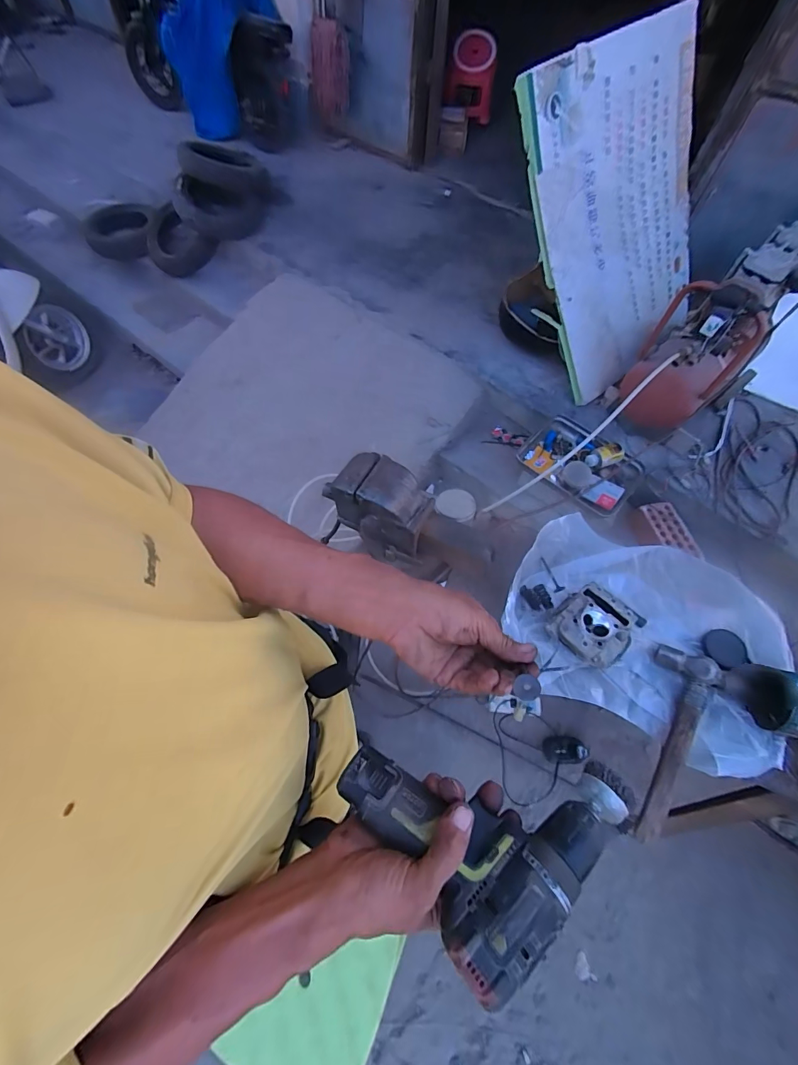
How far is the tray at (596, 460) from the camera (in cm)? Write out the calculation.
Endpoints: (534, 435), (633, 494)
True size ≈ 38.0 cm
Size in the image = sqrt((633 - 534)^2 + (494 - 435)^2) = 115 px
Focal length ≈ 400 px
Depth = focal length * true size / size in the image = 400 * 38.0 / 115 = 132.2 cm
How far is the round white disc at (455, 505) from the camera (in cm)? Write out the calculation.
Endpoints: (434, 505), (476, 505)
True size ≈ 8.9 cm
Size in the image = 476 - 434 = 42 px
Depth = focal length * true size / size in the image = 400 * 8.9 / 42 = 84.8 cm
